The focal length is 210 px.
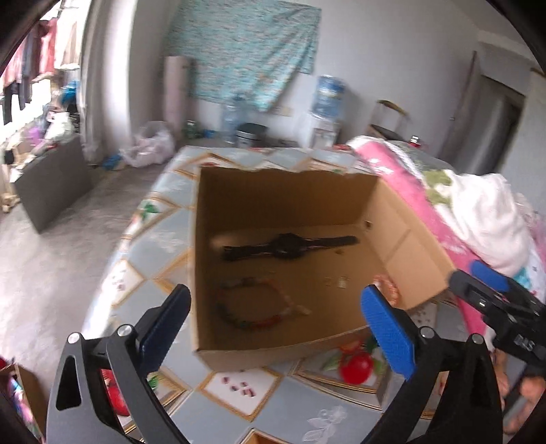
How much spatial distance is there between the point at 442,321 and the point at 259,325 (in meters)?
0.310

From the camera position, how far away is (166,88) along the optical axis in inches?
50.99

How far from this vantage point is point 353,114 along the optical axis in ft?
5.847

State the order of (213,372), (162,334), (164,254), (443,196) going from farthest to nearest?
(443,196), (164,254), (213,372), (162,334)

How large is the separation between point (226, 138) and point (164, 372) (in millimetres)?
1870

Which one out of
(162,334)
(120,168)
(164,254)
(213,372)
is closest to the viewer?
(162,334)

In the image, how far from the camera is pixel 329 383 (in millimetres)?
189

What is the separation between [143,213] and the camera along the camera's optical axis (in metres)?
0.329

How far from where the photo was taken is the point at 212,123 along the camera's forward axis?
5.788 ft

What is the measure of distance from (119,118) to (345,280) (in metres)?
1.740

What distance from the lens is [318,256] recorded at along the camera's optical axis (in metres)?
0.324

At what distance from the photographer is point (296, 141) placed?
1.982 meters

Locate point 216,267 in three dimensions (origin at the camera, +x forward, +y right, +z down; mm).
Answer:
(277, -77, 51)

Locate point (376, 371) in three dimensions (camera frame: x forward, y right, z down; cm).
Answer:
(20.0, 13.2, 18.1)

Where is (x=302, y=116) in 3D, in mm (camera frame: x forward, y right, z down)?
(1810, 287, -1095)

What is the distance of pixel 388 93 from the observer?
158.0cm

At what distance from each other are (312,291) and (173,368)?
0.204 metres

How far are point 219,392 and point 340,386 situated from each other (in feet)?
0.448

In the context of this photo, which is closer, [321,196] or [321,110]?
[321,196]

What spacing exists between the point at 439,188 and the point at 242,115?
1630 millimetres

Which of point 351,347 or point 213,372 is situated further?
point 351,347

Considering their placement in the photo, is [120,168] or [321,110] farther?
[321,110]

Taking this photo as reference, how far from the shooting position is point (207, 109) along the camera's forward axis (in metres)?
1.658
